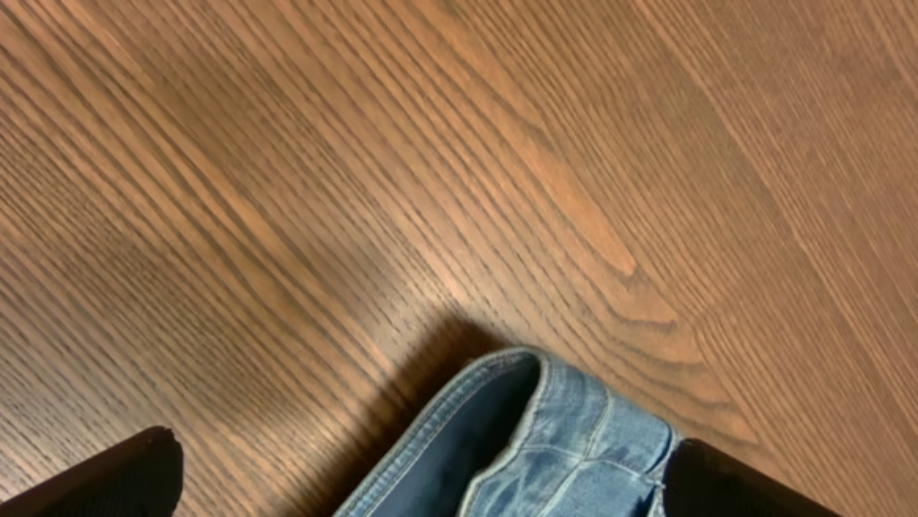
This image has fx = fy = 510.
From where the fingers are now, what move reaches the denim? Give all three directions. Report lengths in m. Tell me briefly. 0.037 m to the right, 0.088 m down and 0.077 m forward.
